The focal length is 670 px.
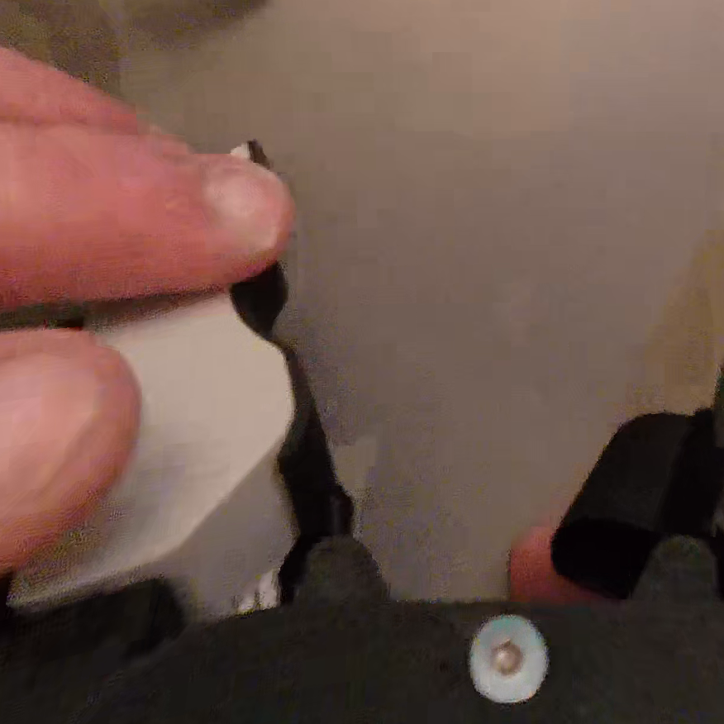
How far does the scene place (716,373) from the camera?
13.7cm

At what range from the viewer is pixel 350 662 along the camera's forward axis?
5.7cm

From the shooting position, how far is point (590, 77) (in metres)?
0.134

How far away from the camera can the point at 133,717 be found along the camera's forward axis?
5.8 cm

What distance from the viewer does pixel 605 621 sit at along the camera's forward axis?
0.180 ft

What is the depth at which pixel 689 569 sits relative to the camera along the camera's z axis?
0.195 ft

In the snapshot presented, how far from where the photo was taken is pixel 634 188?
135 mm

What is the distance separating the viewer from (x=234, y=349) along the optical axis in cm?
8.8

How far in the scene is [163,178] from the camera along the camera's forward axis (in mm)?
84
